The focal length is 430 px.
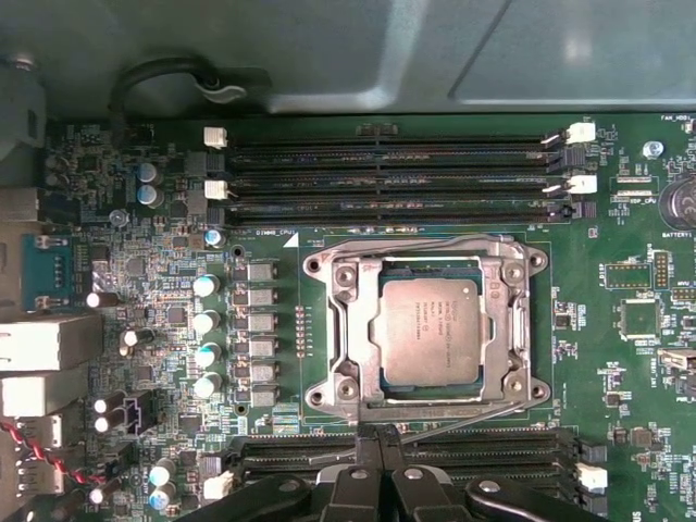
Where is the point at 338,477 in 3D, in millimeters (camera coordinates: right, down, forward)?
(-2, 50, 101)

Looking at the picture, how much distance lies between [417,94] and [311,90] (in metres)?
0.041

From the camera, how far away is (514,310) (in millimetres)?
176

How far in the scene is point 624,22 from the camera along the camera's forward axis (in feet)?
0.390

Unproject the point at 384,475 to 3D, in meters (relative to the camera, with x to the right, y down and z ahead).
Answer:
(0.009, 0.055, 0.113)

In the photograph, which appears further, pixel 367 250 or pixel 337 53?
pixel 367 250

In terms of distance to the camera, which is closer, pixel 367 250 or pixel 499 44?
pixel 499 44

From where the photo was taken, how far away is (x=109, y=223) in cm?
18.0

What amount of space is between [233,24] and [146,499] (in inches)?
7.31

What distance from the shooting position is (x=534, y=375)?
0.182 m

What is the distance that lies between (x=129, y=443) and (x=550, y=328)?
0.184 m

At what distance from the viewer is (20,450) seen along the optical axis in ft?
0.534

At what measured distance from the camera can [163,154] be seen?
180mm

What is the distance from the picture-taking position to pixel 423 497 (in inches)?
3.67

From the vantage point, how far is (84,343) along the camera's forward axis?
6.54 inches

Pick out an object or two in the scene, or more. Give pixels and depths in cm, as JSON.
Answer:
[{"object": "cpu cover", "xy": [338, 327], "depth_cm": 17.6}]

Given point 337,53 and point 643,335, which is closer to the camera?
point 337,53

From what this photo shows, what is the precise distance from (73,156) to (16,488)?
0.133 meters
